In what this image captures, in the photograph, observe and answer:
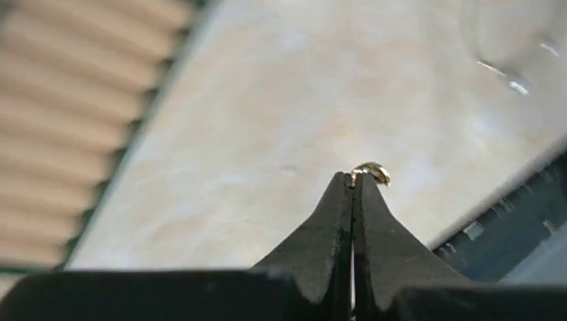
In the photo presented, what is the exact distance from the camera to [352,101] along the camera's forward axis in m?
0.306

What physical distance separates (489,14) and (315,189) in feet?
0.557

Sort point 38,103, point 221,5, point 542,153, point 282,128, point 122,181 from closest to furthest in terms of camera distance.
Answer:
point 38,103
point 221,5
point 122,181
point 282,128
point 542,153

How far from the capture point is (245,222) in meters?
0.321

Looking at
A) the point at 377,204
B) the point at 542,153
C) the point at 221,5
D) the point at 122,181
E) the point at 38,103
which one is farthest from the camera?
the point at 542,153

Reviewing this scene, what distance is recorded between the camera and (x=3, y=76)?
199 mm

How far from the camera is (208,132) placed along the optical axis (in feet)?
0.900

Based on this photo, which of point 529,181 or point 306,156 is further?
point 529,181

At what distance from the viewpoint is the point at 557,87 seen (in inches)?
15.61

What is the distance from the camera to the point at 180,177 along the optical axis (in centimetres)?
28.2

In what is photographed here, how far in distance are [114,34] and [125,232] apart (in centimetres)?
12.0

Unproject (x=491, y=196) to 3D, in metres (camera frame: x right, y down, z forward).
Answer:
(0.192, 0.034, 0.437)

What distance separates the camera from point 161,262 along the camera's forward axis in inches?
12.11

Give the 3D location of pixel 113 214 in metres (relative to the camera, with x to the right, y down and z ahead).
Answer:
(-0.088, 0.028, 0.276)

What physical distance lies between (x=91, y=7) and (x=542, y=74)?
34.1 cm

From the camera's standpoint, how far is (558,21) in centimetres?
35.4

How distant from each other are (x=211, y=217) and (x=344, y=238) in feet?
0.726

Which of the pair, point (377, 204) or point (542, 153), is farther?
point (542, 153)

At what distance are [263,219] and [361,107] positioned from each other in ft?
0.313

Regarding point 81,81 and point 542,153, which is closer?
point 81,81

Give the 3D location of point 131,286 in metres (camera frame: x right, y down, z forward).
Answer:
(-0.010, 0.008, 0.036)

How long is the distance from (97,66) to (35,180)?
58 millimetres

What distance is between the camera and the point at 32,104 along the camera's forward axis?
0.689 feet
